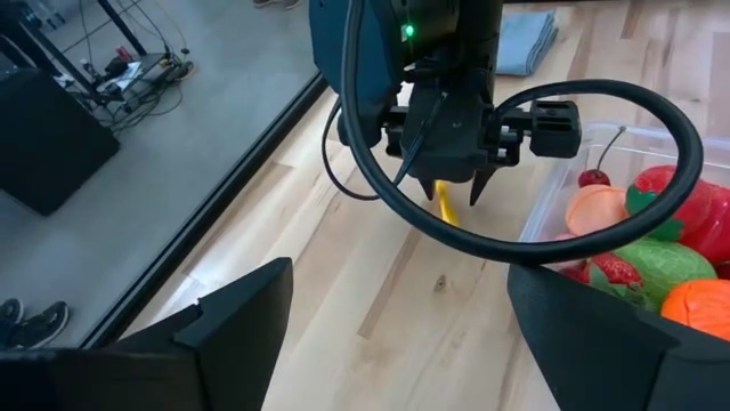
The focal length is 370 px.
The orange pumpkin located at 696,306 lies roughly 19.1 centimeters from the fingertips.
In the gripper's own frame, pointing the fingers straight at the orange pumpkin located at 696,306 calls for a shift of 16.7 centimeters to the right and 6.1 centimeters down.
